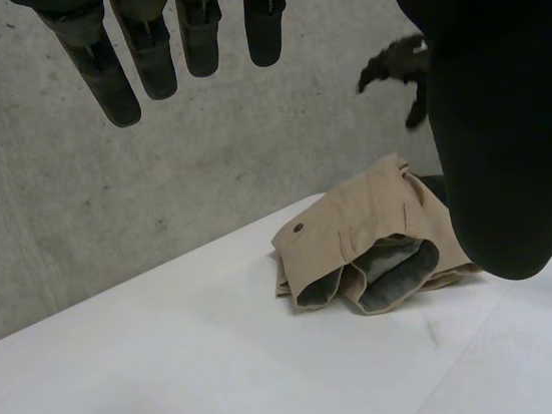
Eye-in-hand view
closer to camera: point (x=135, y=209) or point (x=502, y=351)? Answer: point (x=502, y=351)
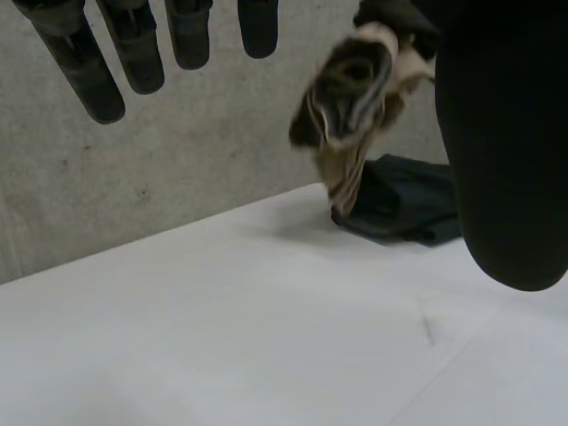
closer to camera: point (x=32, y=355) or point (x=312, y=17)? Answer: point (x=32, y=355)
